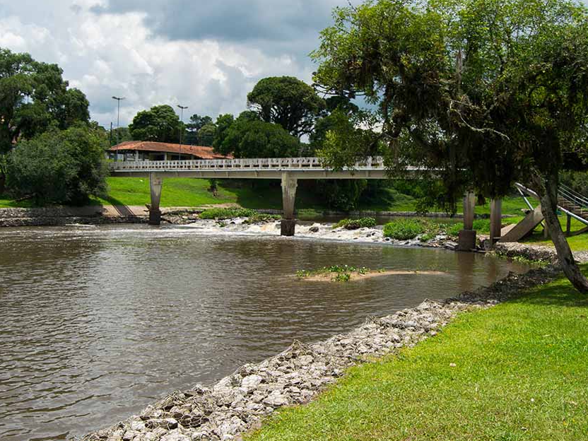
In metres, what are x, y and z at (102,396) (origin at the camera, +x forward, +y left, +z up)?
(11.19, 3.59, -3.32)

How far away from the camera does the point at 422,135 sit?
20008mm

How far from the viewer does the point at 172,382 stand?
468 inches

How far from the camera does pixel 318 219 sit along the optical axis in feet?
259

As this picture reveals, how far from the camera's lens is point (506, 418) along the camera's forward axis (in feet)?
24.4

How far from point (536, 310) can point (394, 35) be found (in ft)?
30.8

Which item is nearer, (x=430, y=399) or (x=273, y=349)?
(x=430, y=399)

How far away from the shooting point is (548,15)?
1866cm

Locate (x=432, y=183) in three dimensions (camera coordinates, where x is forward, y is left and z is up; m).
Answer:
(22.46, -5.51, 1.47)

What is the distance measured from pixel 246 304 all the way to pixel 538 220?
28922 millimetres

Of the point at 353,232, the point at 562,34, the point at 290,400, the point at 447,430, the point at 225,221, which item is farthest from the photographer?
the point at 225,221

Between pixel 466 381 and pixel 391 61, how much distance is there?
1175 cm

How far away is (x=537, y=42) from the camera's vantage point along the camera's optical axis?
17.2m

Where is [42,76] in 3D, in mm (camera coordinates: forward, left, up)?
(76970, 32305, 18618)

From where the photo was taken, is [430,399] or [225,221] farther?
[225,221]

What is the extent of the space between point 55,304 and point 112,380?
9.21 metres

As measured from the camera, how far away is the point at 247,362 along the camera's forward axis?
1301 centimetres

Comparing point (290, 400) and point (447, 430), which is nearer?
point (447, 430)

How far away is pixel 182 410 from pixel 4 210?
2359 inches

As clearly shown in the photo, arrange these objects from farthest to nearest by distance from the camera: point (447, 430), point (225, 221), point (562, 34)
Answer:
point (225, 221), point (562, 34), point (447, 430)

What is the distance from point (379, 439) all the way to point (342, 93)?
1496cm

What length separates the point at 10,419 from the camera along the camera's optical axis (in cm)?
1015

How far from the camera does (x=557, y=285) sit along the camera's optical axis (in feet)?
66.5
